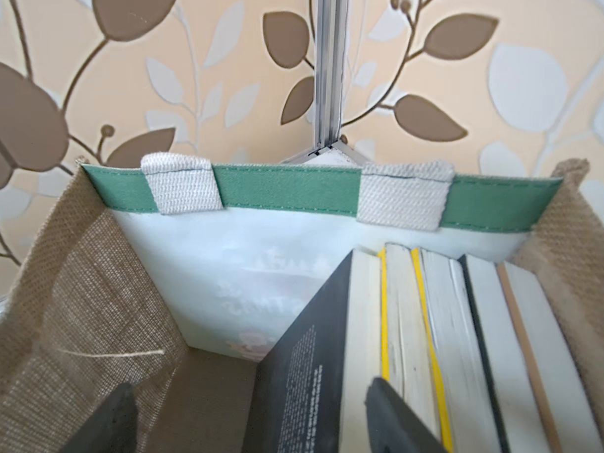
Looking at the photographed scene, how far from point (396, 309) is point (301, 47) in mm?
470

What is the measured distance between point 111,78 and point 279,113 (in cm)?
28.0

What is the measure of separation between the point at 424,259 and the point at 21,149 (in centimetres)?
45.4

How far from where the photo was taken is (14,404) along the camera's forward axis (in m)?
0.137

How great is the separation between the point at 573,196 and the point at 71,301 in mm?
244

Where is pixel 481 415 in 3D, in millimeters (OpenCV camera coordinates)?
(64, 65, 140)

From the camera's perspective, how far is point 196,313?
0.931 ft

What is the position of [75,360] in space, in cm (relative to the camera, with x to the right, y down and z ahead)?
(-13.5, 7.5, 18.1)

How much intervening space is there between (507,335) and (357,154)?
47.5 cm

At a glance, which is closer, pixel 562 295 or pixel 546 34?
pixel 562 295

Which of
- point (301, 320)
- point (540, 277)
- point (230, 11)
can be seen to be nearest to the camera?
point (540, 277)

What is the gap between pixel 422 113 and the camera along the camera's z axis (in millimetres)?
470

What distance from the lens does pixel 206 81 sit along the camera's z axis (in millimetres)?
460

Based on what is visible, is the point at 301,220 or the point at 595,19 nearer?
the point at 301,220

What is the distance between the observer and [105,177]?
178mm

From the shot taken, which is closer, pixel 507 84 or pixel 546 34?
pixel 546 34

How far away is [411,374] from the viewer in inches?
5.85

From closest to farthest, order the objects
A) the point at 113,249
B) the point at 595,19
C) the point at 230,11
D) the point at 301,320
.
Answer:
the point at 113,249, the point at 301,320, the point at 595,19, the point at 230,11

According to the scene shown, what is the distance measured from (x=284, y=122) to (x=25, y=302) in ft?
1.667

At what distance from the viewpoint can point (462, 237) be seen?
17.8cm

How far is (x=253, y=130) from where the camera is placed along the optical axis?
0.561 m

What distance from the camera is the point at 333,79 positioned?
564mm

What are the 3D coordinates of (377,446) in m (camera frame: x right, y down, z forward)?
(0.017, 0.048, 0.085)
